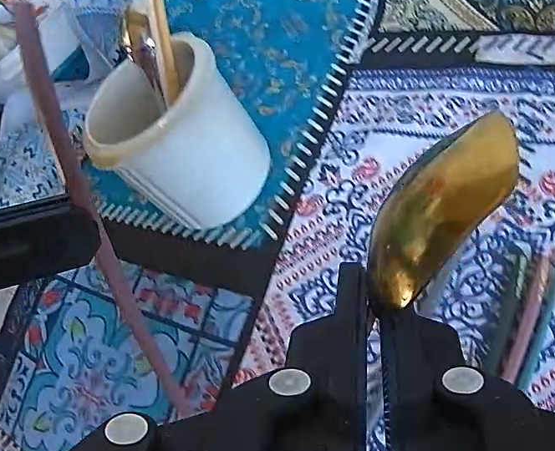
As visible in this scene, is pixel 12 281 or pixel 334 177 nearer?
pixel 12 281

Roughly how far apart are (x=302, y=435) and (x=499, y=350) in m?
0.18

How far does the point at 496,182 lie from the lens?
11.2 centimetres

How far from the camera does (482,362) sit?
0.735 feet

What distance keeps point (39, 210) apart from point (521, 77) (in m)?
0.28

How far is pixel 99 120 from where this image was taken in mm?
304

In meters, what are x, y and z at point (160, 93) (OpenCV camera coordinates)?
(-0.075, -0.081, 0.313)

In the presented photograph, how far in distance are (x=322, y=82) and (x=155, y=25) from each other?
13.0 cm

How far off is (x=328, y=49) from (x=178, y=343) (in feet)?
0.78

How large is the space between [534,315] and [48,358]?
0.33m

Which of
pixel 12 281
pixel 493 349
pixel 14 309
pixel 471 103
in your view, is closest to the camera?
pixel 12 281

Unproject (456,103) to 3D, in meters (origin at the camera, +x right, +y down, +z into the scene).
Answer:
(0.111, -0.075, 0.299)

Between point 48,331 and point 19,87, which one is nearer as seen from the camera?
point 48,331

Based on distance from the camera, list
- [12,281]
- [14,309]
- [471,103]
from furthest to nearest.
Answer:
1. [14,309]
2. [471,103]
3. [12,281]

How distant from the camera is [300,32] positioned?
40.0 centimetres

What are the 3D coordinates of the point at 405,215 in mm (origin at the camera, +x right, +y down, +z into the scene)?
(29, -2, 113)

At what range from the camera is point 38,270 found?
0.14 m

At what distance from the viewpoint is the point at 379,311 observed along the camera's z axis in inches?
4.23

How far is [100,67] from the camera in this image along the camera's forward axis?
42.3 cm

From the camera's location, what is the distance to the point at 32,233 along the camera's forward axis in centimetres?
14.0

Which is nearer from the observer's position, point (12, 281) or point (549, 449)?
point (549, 449)

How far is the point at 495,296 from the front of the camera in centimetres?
23.6

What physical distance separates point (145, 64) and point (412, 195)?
0.806 ft
